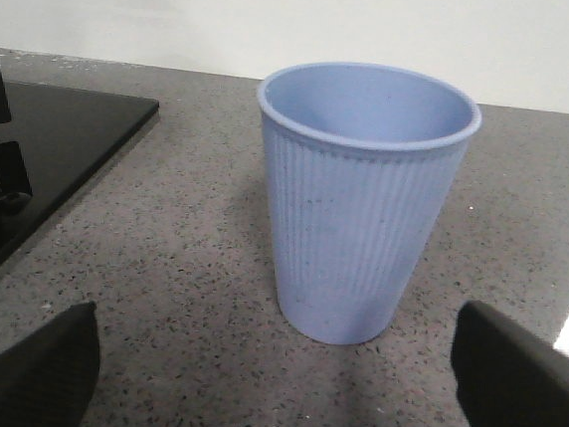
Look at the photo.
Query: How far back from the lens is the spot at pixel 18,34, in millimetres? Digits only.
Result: 522
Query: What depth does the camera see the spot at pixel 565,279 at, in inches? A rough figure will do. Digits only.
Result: 11
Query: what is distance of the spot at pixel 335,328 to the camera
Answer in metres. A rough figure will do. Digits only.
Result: 0.21
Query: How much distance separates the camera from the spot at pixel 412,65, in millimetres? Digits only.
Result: 465
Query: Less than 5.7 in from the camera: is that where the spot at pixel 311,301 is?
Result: no
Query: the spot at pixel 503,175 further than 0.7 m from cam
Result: no
